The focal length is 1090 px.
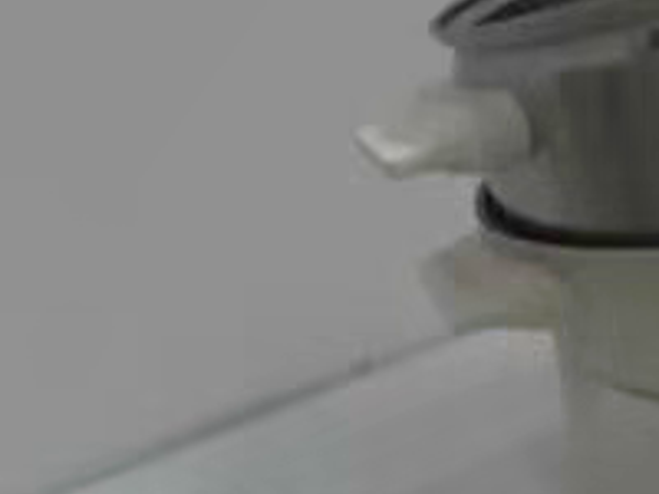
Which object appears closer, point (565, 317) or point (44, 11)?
point (565, 317)

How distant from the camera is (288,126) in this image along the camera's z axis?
69.2 cm

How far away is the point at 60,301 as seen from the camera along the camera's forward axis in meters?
0.69

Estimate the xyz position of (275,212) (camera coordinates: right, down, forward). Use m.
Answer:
(-0.037, -0.021, 0.702)

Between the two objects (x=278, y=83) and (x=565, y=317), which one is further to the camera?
(x=278, y=83)

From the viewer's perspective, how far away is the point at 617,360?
0.37 meters

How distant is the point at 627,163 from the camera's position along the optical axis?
0.33m

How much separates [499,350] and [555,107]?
0.36 metres

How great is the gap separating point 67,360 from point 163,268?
0.290 feet

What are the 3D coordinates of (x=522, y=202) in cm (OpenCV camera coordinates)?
(6.3, -1.4, 38.8)

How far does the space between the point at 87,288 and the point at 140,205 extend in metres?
0.06

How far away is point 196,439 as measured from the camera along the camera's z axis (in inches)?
28.03

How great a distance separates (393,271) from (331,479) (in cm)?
17.4

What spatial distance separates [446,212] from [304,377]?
0.14m

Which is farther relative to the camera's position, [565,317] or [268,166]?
[268,166]

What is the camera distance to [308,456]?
0.63 meters

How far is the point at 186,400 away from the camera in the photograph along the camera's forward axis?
28.19 inches

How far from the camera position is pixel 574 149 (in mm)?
345

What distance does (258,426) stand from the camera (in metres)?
0.70

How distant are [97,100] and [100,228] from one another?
80mm

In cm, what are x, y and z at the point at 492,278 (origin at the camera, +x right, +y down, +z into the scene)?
(5.5, 1.2, 39.5)
